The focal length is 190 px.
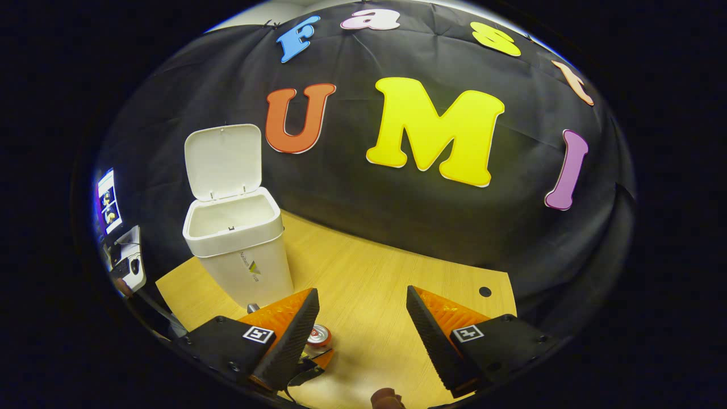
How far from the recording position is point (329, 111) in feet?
1.593

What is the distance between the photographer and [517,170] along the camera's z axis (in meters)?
0.350

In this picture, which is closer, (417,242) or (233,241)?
(233,241)

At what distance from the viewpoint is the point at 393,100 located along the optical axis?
1.340 ft

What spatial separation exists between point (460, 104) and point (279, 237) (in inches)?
21.35

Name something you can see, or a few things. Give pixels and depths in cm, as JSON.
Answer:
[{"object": "open garbage bin", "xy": [235, 244], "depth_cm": 24.2}]

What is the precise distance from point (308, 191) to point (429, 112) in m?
0.500

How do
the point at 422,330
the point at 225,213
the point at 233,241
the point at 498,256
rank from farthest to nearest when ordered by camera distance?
1. the point at 498,256
2. the point at 225,213
3. the point at 233,241
4. the point at 422,330

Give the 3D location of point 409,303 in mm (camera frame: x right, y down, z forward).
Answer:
(38, 92, 135)

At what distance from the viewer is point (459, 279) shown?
517 mm

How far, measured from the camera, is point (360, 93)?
43.1 cm

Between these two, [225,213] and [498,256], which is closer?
[225,213]

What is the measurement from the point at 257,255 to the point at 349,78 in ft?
1.943

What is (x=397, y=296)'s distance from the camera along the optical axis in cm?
44.9

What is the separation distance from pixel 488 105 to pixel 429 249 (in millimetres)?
546

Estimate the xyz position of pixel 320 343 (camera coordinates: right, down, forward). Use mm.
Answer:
(-79, 269, 233)

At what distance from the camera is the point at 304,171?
611mm

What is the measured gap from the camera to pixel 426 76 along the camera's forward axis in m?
0.345
